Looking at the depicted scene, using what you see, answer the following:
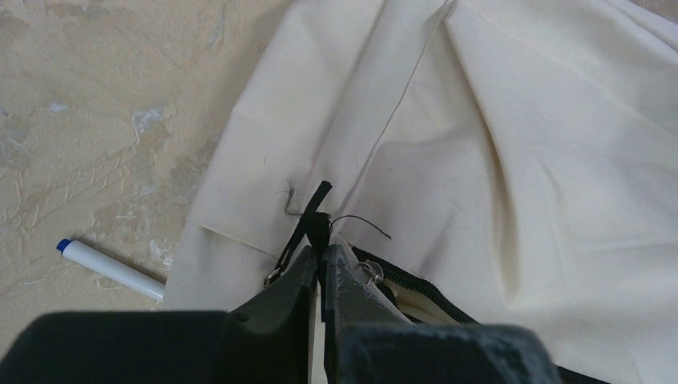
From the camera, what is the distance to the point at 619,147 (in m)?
0.202

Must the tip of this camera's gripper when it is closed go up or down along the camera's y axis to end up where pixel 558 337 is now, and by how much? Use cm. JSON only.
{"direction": "down", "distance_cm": 5.4}

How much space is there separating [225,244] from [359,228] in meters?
0.072

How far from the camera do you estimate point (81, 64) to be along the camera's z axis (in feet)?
0.656

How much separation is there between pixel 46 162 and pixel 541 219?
0.919ft

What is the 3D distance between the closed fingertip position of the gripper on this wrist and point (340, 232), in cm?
3.0

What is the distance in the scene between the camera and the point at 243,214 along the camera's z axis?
179mm

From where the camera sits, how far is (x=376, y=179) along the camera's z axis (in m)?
0.184

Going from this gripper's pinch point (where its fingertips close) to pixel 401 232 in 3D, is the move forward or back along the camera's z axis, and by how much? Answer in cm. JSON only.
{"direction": "forward", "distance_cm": 3.0}

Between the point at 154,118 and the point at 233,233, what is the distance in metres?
0.093

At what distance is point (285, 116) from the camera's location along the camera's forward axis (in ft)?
0.627

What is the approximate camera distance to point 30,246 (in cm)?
19.0

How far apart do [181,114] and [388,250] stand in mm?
150

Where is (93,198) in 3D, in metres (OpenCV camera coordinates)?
(-0.146, 0.002, 0.198)

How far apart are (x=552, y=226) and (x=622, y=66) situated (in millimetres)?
105

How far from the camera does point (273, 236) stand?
182 millimetres

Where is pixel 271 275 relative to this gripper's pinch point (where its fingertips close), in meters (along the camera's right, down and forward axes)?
(-0.030, 0.017, 0.030)

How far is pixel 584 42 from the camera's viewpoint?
19.9cm

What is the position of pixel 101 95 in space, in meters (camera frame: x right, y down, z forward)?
(-0.144, -0.059, 0.202)

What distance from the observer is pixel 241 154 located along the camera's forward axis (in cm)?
18.4

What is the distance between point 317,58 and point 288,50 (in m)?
0.017

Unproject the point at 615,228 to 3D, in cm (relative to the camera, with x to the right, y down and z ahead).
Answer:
(15.6, 1.9, 19.6)
